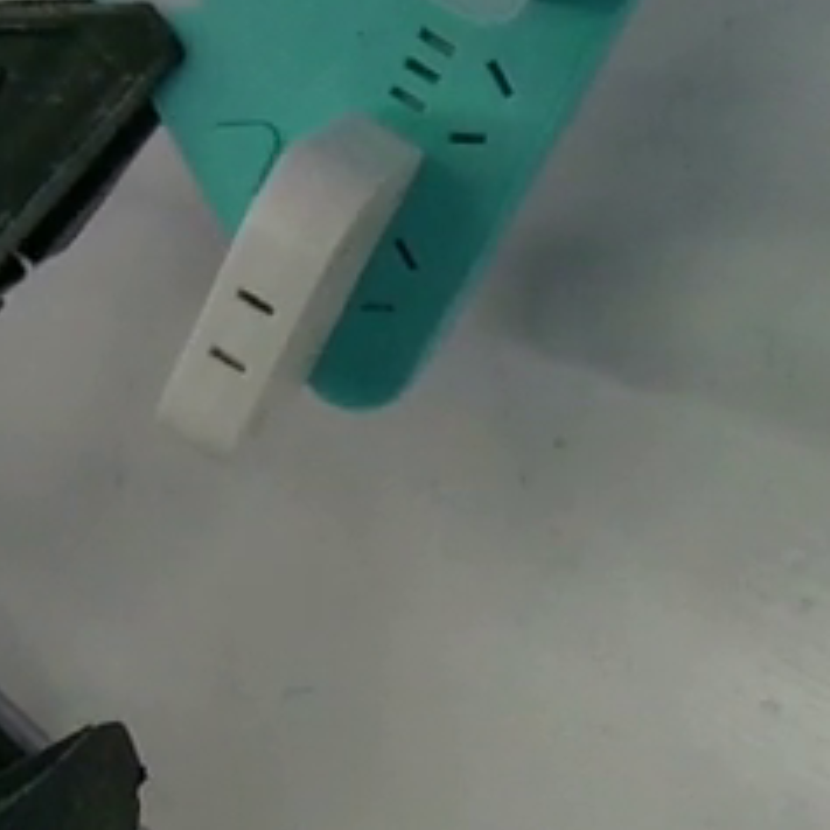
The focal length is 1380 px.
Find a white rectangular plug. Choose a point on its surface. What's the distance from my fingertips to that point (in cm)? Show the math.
Where the fingertips would meet: at (512, 762), depth ≈ 14.9 cm
White rectangular plug: at (271, 295), depth ≈ 24.0 cm
Forward = object depth − fingertip depth = 24.0 − 14.9 = 9.1 cm
Right of the fingertips ≈ -4.3 cm
Down from the fingertips ≈ -7.0 cm
Distance = √(forward² + right² + down²) = √(9.1² + (-4.3)² + (-7.0)²) = 12.3 cm
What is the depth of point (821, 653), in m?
0.305
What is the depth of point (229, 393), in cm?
24.7
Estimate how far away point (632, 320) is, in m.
0.348
